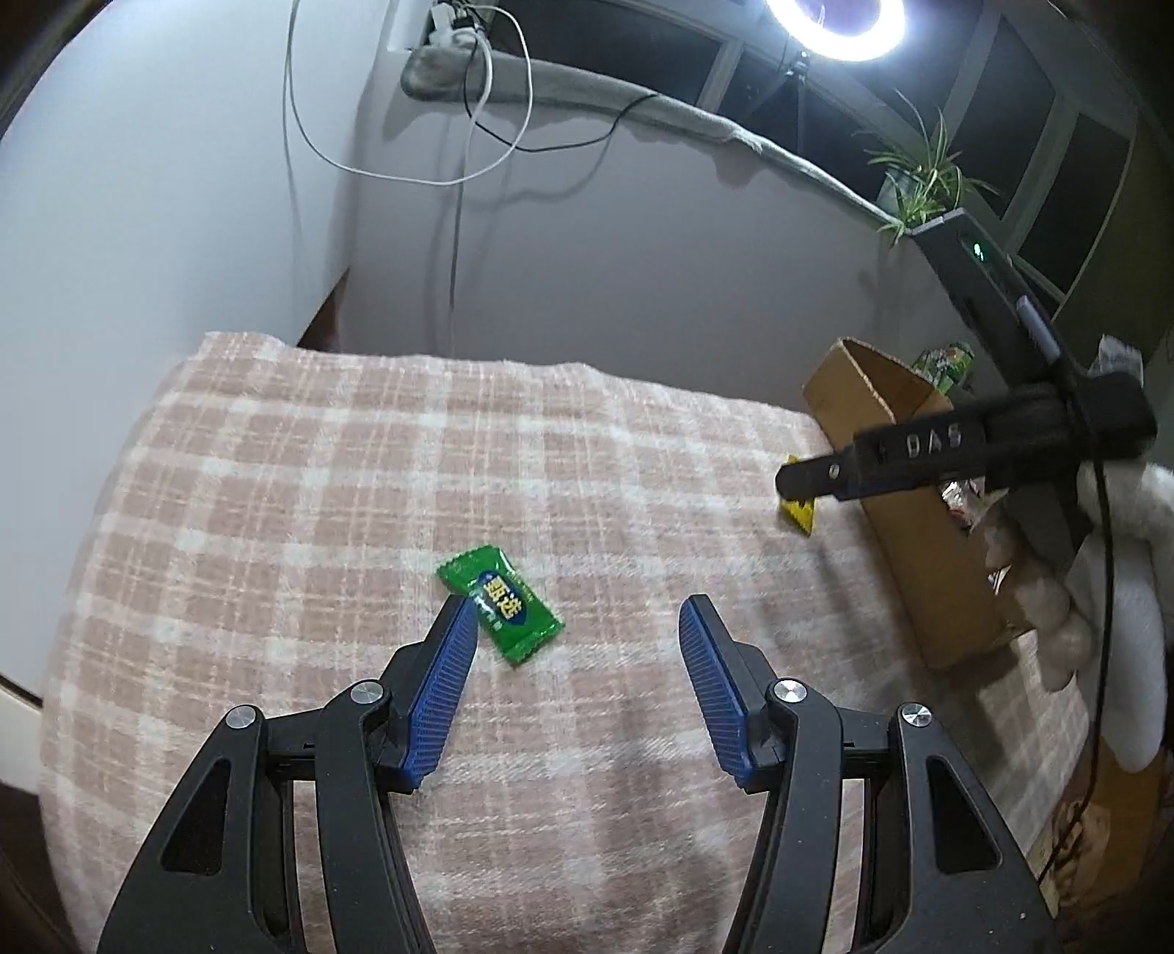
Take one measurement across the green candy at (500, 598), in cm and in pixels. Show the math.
Real span ≈ 4.4 cm
Opposite edges: (463, 553), (539, 646)
Span in the image = √((539 − 463)² + (646 − 553)²) = 120 px
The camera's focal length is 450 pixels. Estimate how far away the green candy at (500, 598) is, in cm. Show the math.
Depth = focal length × real span ÷ span in the image = 450 × 4.4 ÷ 120 = 16.5 cm
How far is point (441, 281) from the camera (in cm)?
57.0
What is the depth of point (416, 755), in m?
0.067
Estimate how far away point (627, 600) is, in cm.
17.4
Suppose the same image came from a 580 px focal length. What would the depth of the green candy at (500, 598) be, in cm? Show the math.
Depth = focal length × real span ÷ span in the image = 580 × 4.4 ÷ 120 = 21.3 cm
